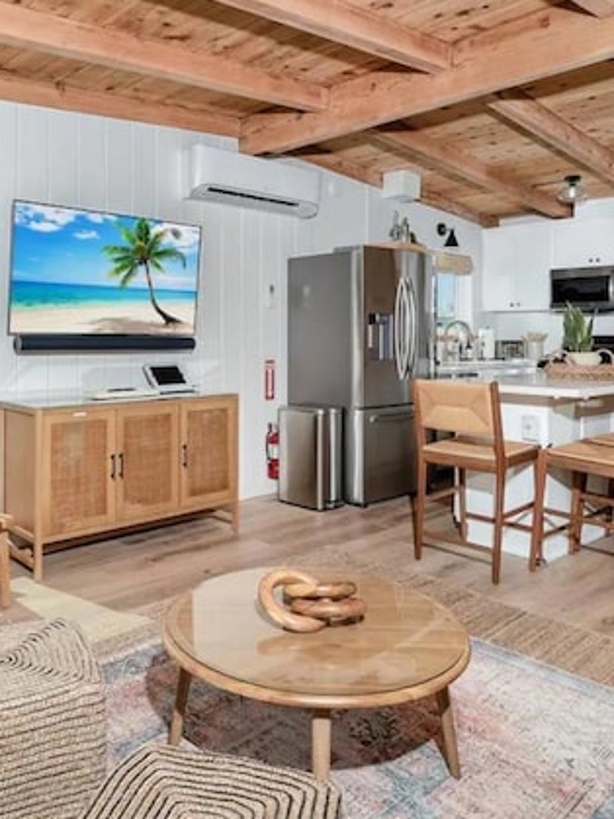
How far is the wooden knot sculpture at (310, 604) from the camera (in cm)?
178.4
